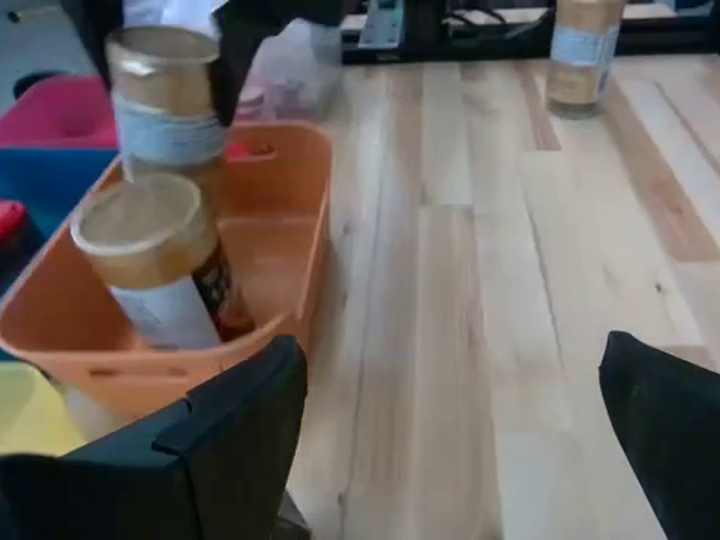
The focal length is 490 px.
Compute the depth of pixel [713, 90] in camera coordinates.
Approx. 49.8 cm
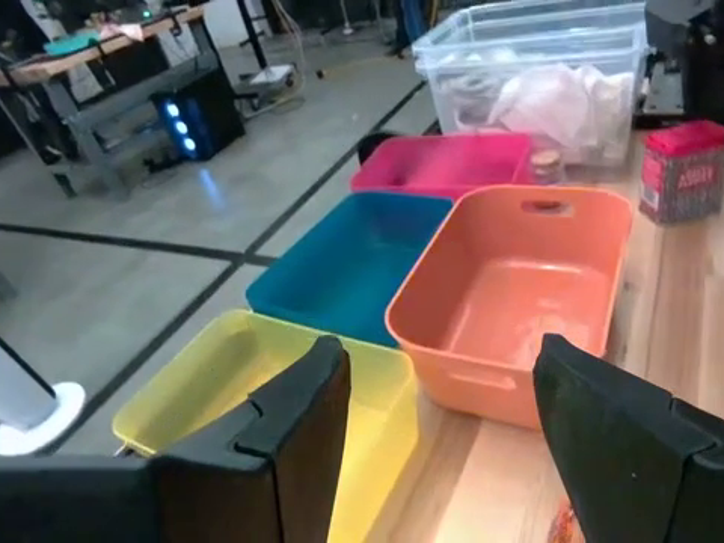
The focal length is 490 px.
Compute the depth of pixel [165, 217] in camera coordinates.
Approx. 290.4 cm
